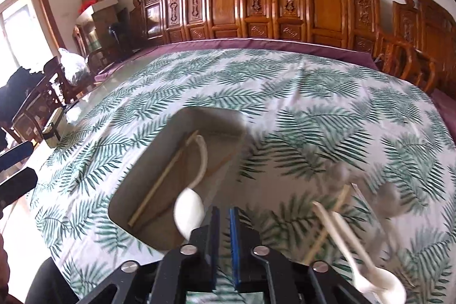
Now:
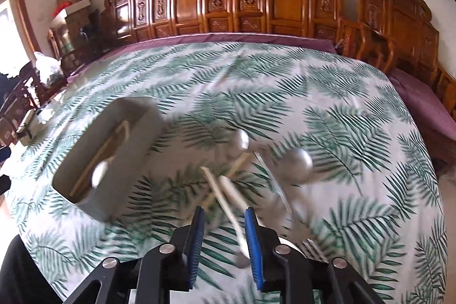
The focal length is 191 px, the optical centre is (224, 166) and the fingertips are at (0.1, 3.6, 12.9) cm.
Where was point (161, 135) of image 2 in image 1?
[249, 157]
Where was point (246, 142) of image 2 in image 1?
[346, 174]
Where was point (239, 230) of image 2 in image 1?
[355, 266]
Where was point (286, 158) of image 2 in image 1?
[379, 191]
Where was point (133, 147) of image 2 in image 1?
[230, 175]
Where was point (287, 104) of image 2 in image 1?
[367, 131]
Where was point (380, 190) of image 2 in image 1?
[439, 219]
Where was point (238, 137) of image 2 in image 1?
[340, 168]
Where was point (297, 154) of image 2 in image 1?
[390, 189]
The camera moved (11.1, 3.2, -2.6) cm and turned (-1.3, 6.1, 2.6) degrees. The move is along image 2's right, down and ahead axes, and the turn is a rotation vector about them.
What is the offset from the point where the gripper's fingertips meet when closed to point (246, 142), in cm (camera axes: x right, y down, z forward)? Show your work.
Match in image 1: (346, 174)
Lens distortion: too large to triangulate
Depth ≈ 26.0 cm
Right of the camera = (x - centre x) * depth / focal length = (246 - 224) * 26.0 / 191 = 3.0 cm
Down from the camera = (y - centre y) * depth / focal length = (142 - 166) * 26.0 / 191 = -3.3 cm
From the fingertips = (right, down, depth) - fingertips = (3.0, -3.3, 26.0) - (0.1, 3.6, 12.9) = (2.9, -6.9, 13.1) cm
Between the fingers? no
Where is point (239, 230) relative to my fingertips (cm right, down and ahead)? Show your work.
Match in image 1: (355, 266)
Lens distortion: too large to triangulate
Depth ≈ 20.0 cm
Right of the camera ≈ 1.7 cm
Down from the camera ≈ 6.9 cm
From the fingertips = (right, down, depth) - fingertips = (1.7, 6.9, 20.0) - (0.1, 3.6, 12.9) = (1.6, 3.3, 7.1) cm
Between the fingers? no
